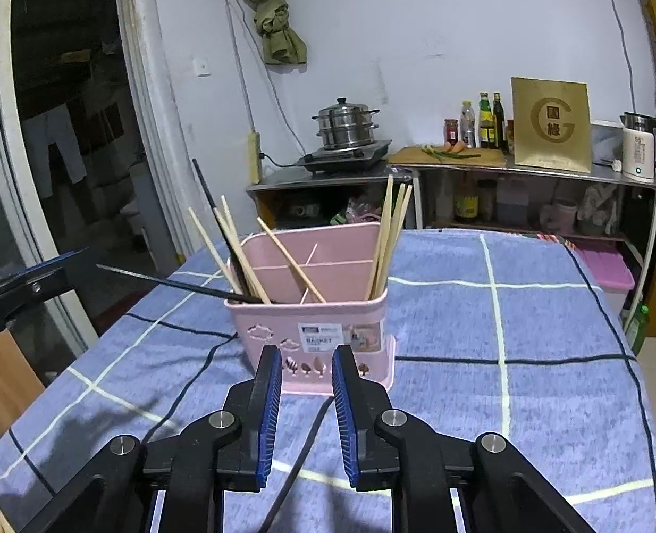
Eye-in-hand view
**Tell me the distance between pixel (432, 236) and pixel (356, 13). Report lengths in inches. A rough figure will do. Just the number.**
55

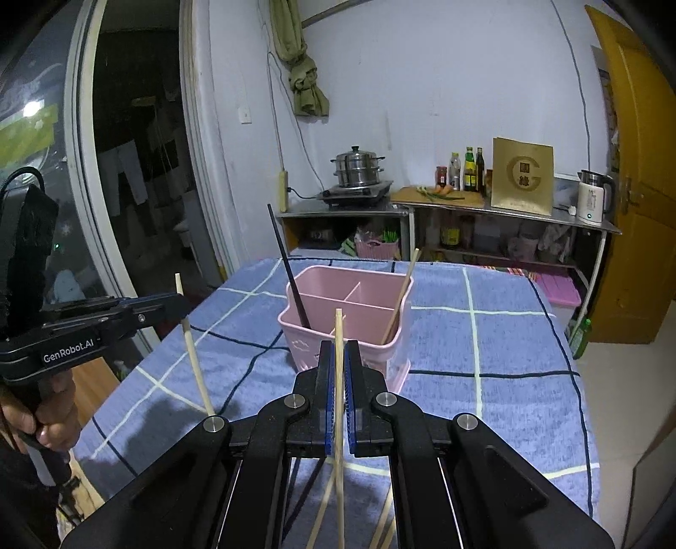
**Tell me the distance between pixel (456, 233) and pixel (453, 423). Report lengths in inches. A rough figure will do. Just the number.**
58

